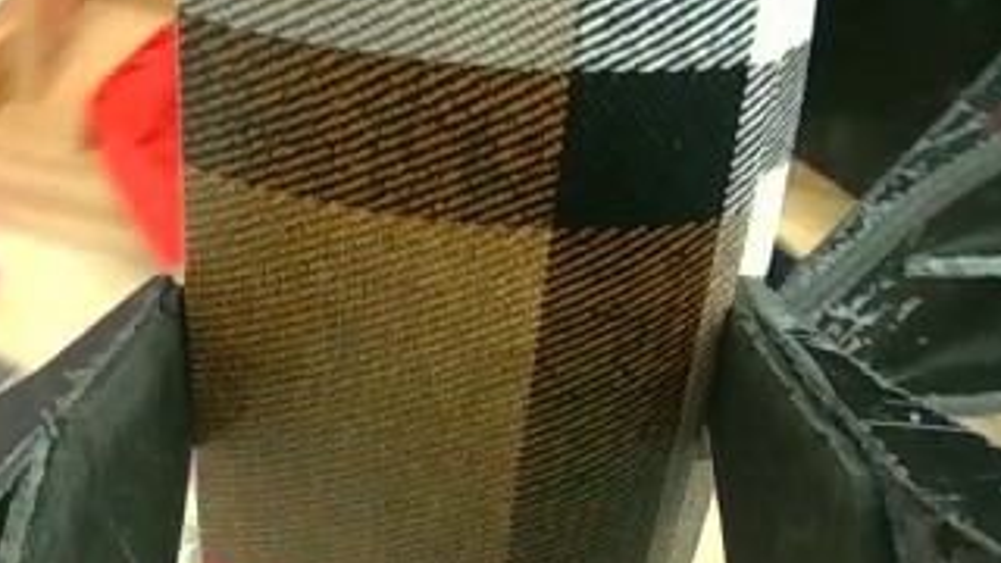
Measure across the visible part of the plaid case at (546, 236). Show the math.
True size ≈ 5.7 cm
Endpoints: (189, 236), (742, 236)
Apparent size = 742 - 189 = 553 px
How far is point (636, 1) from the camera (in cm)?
11.1
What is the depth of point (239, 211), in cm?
12.2
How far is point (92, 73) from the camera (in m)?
0.713
